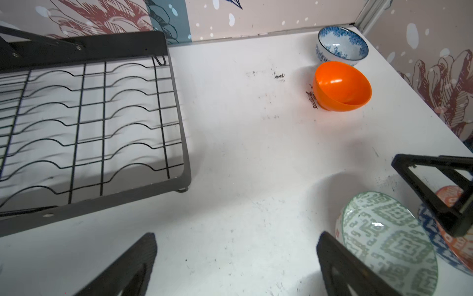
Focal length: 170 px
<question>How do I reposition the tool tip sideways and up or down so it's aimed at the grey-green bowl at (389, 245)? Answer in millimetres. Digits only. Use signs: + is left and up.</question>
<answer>(-222, -142)</answer>
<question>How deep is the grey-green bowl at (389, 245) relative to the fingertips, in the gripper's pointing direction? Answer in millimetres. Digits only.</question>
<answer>89</answer>
